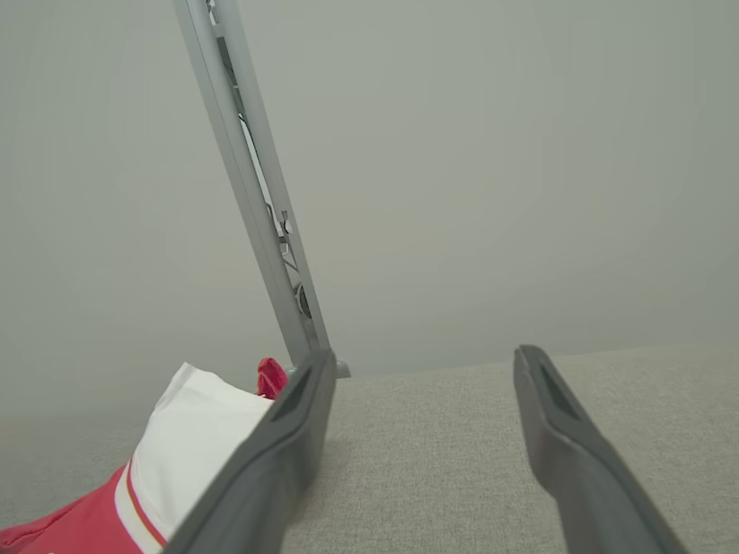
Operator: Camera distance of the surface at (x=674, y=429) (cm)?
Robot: The distance from the camera to the surface at (x=674, y=429) is 27.3 centimetres.
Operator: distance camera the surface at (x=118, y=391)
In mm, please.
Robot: The surface at (x=118, y=391) is at a depth of 854 millimetres.
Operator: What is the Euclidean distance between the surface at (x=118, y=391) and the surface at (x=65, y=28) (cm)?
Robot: distance from the surface at (x=118, y=391) to the surface at (x=65, y=28) is roughly 58.2 centimetres
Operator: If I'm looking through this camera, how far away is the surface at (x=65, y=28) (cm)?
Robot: From the lens, the surface at (x=65, y=28) is about 64.9 centimetres away.
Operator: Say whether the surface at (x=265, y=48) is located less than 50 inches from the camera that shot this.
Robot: Yes
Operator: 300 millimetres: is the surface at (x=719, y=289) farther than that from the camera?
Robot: Yes
